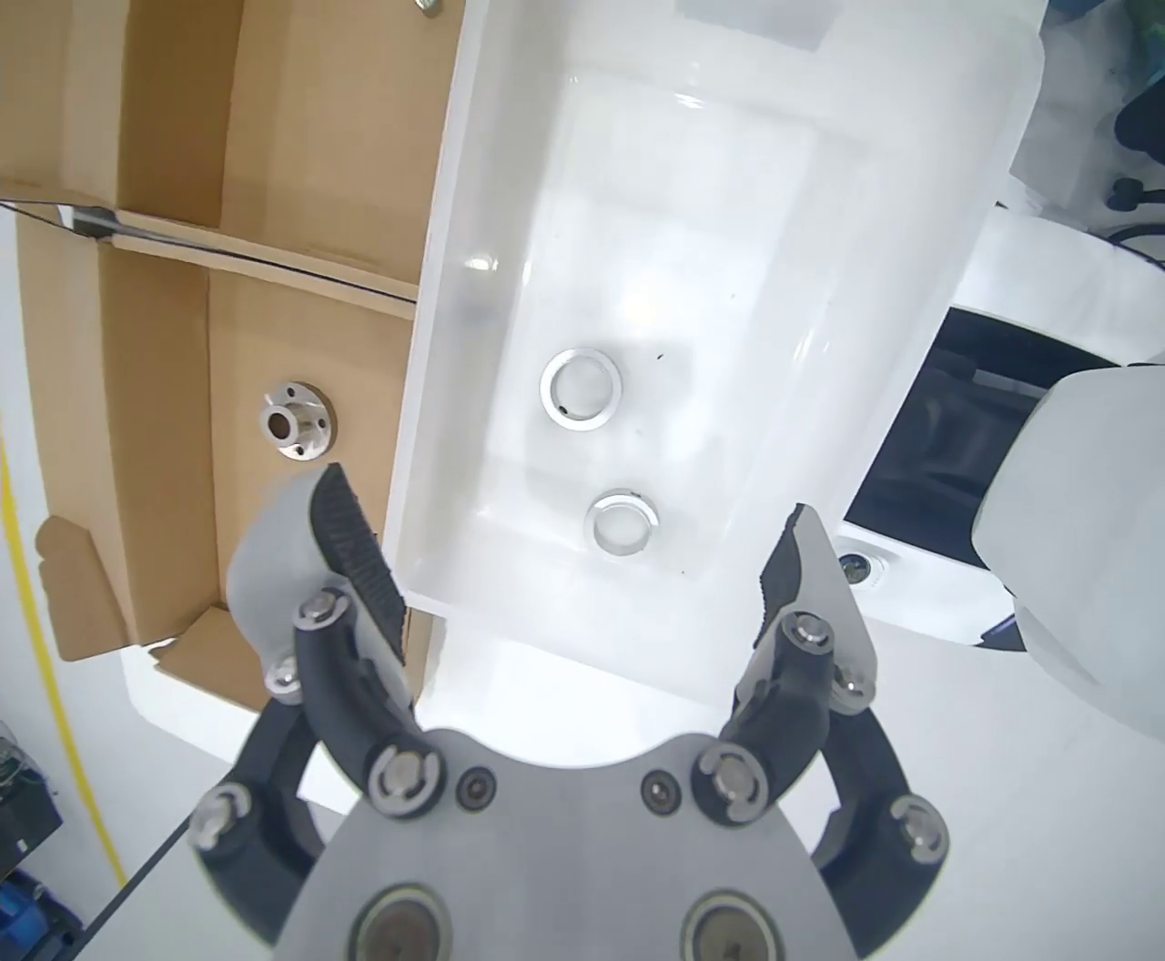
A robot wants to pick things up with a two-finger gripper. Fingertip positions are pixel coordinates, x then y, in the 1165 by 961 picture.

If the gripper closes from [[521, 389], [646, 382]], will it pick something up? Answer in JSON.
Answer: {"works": false, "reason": "blocked"}

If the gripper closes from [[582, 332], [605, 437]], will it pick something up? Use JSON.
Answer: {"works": true}

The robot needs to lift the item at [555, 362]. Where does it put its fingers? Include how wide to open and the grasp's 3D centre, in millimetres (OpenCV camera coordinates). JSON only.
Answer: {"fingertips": [[582, 334], [582, 440]], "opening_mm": 65, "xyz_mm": [10, -60, 270]}

